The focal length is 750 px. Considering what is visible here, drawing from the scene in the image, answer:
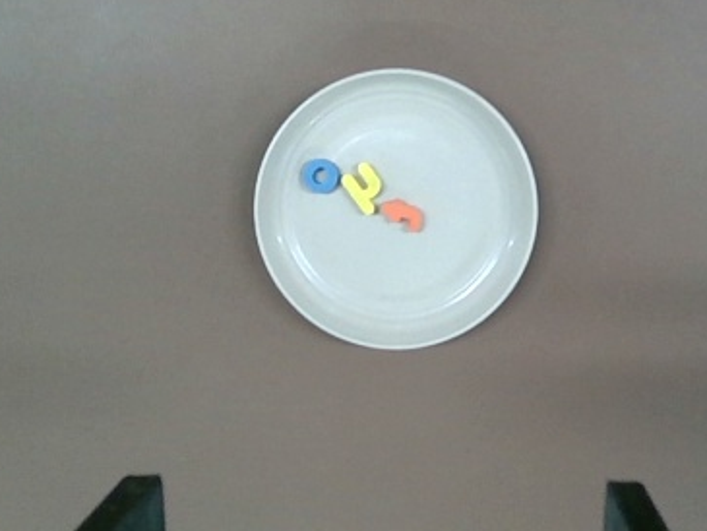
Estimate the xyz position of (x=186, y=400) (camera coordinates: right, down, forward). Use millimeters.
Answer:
(-124, 101, 594)

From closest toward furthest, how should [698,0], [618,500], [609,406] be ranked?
[618,500]
[698,0]
[609,406]

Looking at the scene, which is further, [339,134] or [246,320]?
[246,320]

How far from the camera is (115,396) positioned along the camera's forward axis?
59.8 cm

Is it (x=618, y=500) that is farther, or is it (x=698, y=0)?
(x=698, y=0)

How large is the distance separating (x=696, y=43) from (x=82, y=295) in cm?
48.6

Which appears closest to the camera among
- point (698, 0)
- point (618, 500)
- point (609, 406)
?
point (618, 500)

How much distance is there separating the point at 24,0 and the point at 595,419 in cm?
51.8

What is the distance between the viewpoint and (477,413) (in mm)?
576

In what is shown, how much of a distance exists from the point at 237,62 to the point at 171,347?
8.56 inches

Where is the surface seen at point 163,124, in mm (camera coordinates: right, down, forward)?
(-135, -102, 552)

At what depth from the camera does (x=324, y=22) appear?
527 millimetres

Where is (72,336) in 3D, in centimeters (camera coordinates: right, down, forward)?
(-20.8, 5.2, 59.1)

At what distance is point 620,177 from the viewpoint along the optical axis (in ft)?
1.74

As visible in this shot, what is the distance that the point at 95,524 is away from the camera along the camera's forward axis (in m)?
0.14

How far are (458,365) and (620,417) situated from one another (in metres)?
0.13

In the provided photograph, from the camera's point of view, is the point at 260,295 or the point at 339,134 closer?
the point at 339,134

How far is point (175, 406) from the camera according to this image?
23.46 inches

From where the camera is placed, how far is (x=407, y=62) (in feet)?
1.73

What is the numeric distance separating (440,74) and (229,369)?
0.27m

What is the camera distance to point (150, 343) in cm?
58.7

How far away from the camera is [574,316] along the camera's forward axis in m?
0.55

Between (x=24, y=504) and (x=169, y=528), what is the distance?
11.3 cm
